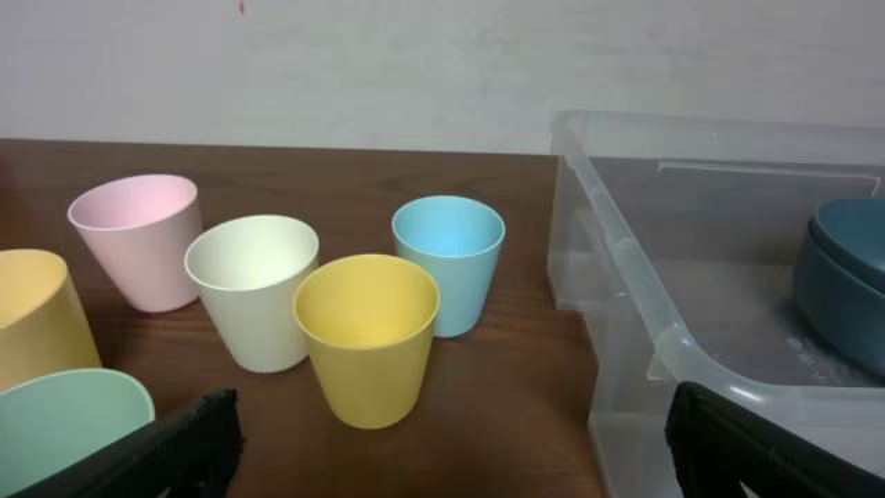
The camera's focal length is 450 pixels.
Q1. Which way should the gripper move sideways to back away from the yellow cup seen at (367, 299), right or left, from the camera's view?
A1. right

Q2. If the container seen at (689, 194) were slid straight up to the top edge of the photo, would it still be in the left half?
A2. no

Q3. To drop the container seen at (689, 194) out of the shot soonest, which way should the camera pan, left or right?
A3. left

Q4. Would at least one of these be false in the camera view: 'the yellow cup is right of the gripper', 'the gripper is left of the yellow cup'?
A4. yes

